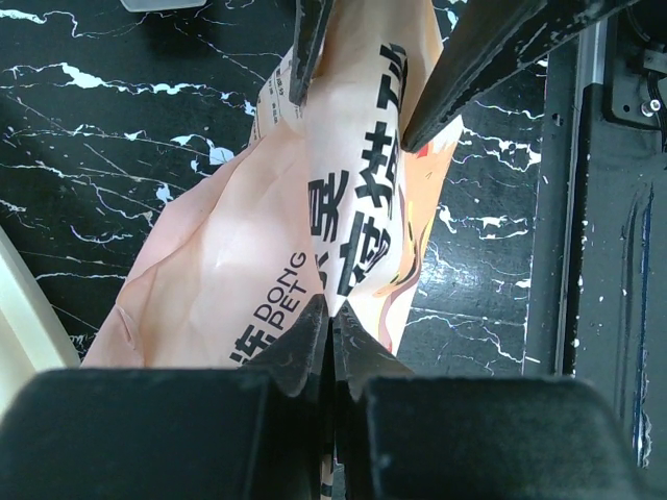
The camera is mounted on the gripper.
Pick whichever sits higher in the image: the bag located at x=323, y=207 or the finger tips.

the bag located at x=323, y=207

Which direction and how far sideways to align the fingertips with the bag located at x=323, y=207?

0.2 centimeters to the left

